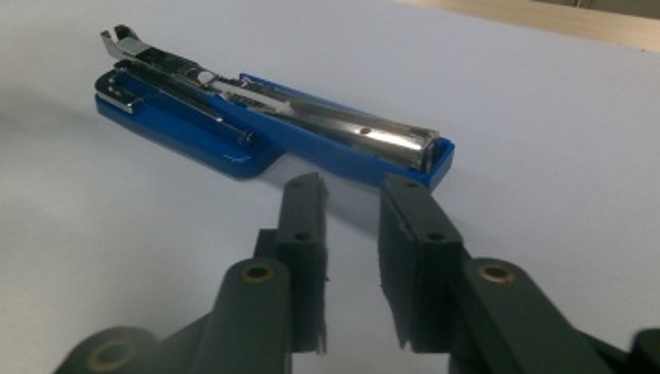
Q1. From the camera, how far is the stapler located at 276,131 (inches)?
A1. 7.0 inches

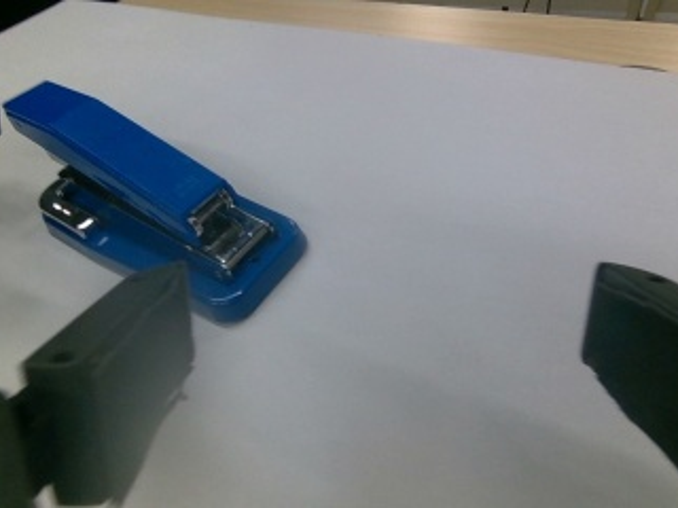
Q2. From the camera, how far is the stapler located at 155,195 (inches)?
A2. 6.4 inches

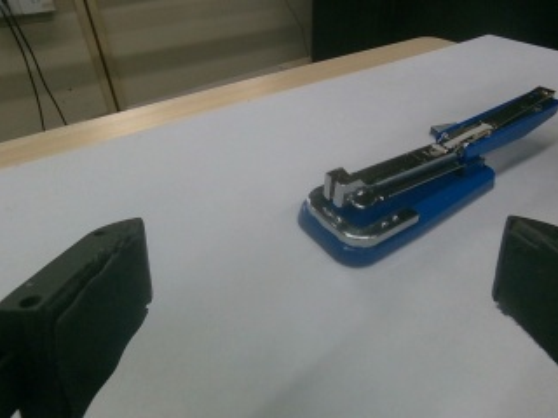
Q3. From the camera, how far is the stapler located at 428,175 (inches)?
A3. 8.9 inches

